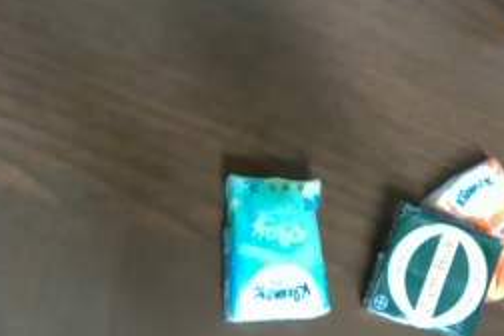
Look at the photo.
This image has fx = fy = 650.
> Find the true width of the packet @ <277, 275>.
The true width of the packet @ <277, 275> is 5 centimetres.
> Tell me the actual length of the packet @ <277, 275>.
The true length of the packet @ <277, 275>, not its pixel size, is 7 centimetres.
